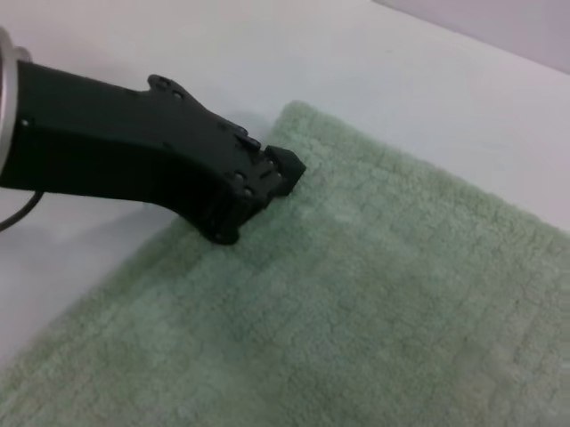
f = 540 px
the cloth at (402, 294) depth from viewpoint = 23 centimeters
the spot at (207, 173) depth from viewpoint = 21 centimeters
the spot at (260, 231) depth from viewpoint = 26 centimeters
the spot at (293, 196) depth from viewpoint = 27 centimeters
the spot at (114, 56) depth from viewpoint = 36 centimeters
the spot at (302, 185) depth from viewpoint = 28 centimeters
